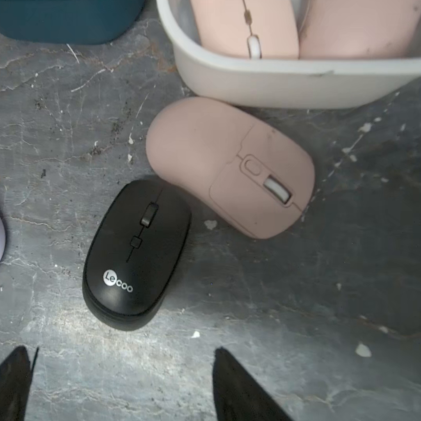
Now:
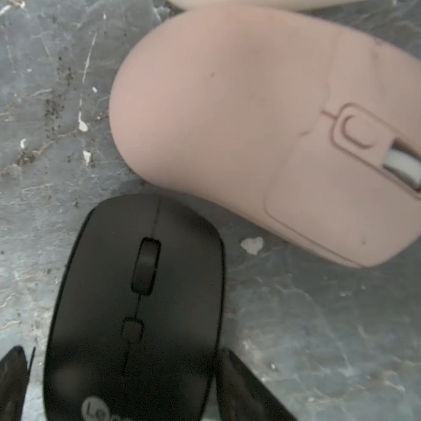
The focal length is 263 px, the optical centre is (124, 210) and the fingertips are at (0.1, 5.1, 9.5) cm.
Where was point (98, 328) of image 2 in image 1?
[119, 238]
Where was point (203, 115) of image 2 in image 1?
[188, 147]
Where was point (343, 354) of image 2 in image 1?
[249, 295]
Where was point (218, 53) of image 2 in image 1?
[200, 120]
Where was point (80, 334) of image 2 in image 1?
[110, 240]
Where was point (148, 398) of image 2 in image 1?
[137, 275]
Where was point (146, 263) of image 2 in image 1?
[149, 214]
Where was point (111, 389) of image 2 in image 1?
[119, 267]
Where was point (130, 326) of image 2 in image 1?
[135, 240]
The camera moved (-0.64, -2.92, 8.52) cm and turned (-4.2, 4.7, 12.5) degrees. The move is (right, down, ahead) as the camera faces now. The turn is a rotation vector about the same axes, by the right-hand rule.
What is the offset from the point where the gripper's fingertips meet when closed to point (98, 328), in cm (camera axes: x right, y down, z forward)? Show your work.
Match in image 1: (119, 238)
Lens distortion: small
With the camera's turn undone = (119, 238) rotated by (4.2, -4.7, -12.5) degrees = (102, 222)
Parallax in y = 222 - 328 = -106 px
Pixels from centre = 222 - 210 = 12 px
Depth = (focal length * move down - pixels from centre * move ahead) / parallax = (263 * (-2.92) - 12 * 8.52) / (-106) = (-767.96 - 102.24) / (-106) = -870.2 / (-106) = 8.2 cm
Right of the camera ≈ -0.8 cm
Down from the camera ≈ 3.4 cm
Offset = (right, down, depth) - fingertips = (-0.8, 3.4, 8.2) - (0.1, 5.1, 9.5) = (-0.9, -1.7, -1.3) cm
Between the fingers? no
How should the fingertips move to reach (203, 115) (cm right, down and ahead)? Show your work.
Match in image 1: (188, 147)
Lens distortion: small
With the camera's turn undone = (188, 147) rotated by (4.2, -4.7, -12.5) degrees = (150, 117)
Parallax in x = 150 - 203 = -53 px
Pixels from centre = 150 - 124 = 26 px
Depth = (focal length * move right - pixels from centre * move ahead) / parallax = (263 * (-0.64) - 26 * 8.52) / (-53) = (-168.32 - 221.52) / (-53) = -389.84 / (-53) = 7.4 cm
Right of the camera ≈ 2.2 cm
Down from the camera ≈ -2.5 cm
Offset = (right, down, depth) - fingertips = (2.2, -2.5, 7.4) - (0.1, 5.1, 9.5) = (2.1, -7.6, -2.1) cm
Between the fingers? no
